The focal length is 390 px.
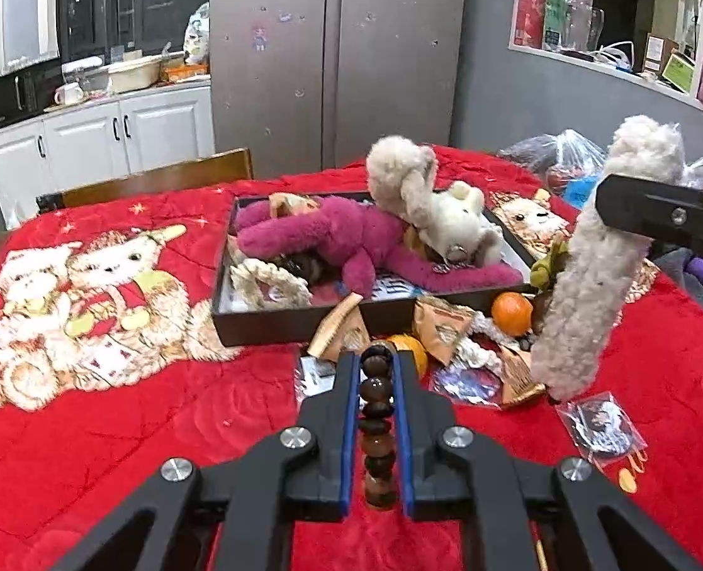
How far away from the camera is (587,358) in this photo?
0.127 meters

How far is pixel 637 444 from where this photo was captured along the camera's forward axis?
22.1 cm

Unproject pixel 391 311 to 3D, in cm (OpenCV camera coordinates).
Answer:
(3.3, 2.2, 31.9)

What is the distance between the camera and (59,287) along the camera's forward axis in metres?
0.362

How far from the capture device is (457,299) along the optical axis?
32.4cm

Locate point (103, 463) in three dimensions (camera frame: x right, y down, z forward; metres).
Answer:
(-0.180, 0.131, 0.215)

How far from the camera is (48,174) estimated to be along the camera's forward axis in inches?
55.10

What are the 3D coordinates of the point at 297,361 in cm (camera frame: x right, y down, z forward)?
(-4.4, 6.1, 30.7)

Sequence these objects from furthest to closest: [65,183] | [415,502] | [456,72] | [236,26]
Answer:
[65,183] > [456,72] > [236,26] > [415,502]

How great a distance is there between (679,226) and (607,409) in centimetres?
23.7

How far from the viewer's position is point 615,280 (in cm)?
10.8

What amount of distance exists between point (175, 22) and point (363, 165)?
1.757m

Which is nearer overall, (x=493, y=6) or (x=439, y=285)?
(x=439, y=285)

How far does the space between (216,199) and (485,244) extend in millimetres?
378

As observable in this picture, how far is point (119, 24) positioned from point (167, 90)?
2.405 ft

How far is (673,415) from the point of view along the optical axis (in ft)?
0.780

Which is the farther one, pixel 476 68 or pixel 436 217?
pixel 476 68

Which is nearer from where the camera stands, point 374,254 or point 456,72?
point 374,254

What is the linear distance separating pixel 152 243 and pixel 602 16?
4.152 ft

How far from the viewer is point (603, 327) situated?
0.386 feet

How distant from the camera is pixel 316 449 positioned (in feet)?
0.263

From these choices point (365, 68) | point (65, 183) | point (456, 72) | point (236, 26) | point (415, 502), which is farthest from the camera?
point (65, 183)

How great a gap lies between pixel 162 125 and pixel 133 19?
77.6 cm
